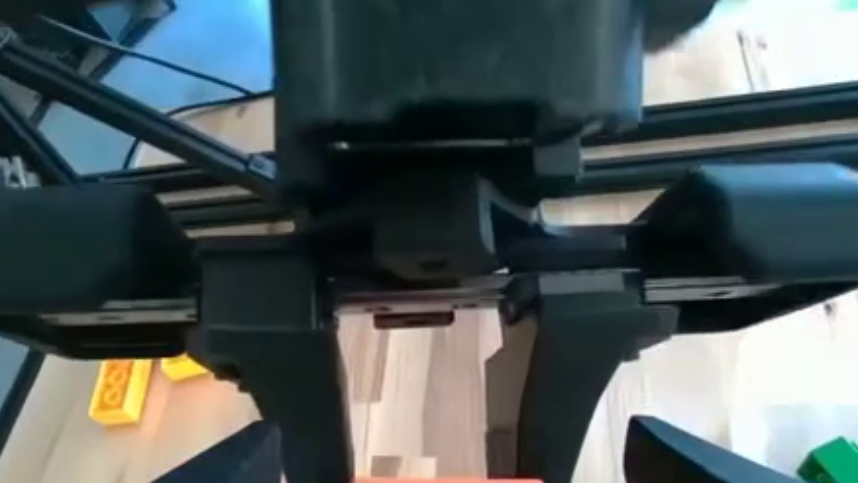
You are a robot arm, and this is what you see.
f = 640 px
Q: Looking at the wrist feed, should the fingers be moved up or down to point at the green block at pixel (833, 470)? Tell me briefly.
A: Needs to go down.
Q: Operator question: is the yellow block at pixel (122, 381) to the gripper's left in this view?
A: yes
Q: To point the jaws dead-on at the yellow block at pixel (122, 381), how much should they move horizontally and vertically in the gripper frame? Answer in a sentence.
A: Move the gripper 0.228 m left and 0.154 m down.
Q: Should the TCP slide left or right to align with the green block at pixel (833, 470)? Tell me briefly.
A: right
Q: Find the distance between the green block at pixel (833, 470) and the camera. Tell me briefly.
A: 0.325 m from the camera.
